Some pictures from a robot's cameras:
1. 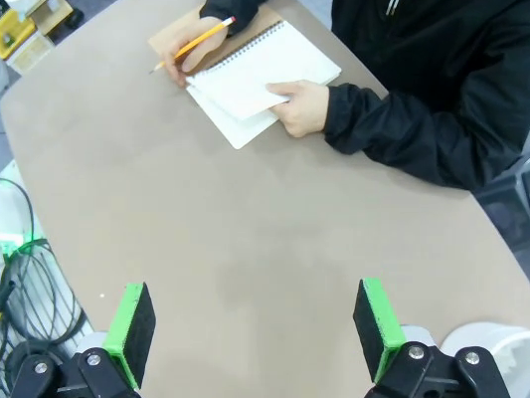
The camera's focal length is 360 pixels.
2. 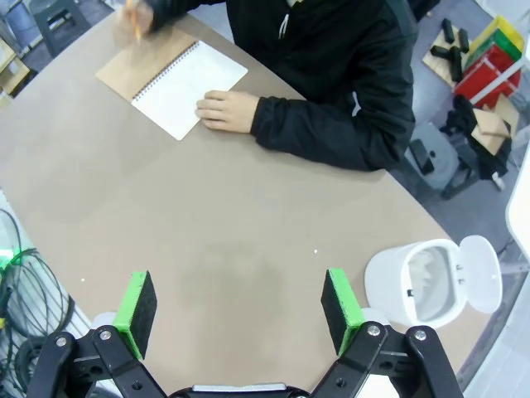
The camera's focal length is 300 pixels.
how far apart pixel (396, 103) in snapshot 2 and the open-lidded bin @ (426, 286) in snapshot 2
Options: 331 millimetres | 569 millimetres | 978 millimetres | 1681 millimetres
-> 331 millimetres
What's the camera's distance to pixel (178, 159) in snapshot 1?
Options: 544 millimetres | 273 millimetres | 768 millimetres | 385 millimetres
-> 544 millimetres
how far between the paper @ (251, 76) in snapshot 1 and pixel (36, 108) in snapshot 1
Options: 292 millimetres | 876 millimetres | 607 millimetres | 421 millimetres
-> 421 millimetres
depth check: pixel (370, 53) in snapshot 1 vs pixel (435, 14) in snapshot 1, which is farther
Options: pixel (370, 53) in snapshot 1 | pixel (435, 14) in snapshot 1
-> pixel (370, 53) in snapshot 1
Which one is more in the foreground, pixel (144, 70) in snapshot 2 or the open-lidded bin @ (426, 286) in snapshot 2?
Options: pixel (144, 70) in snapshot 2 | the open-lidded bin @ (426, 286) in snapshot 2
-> the open-lidded bin @ (426, 286) in snapshot 2
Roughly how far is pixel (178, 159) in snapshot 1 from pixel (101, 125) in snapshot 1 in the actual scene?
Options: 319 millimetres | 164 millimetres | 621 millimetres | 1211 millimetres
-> 164 millimetres
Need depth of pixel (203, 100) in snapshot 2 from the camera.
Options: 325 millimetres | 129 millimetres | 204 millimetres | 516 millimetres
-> 516 millimetres
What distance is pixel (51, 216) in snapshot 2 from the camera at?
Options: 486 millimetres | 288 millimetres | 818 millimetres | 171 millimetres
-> 486 millimetres
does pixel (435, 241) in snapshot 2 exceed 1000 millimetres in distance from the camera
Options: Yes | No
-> No
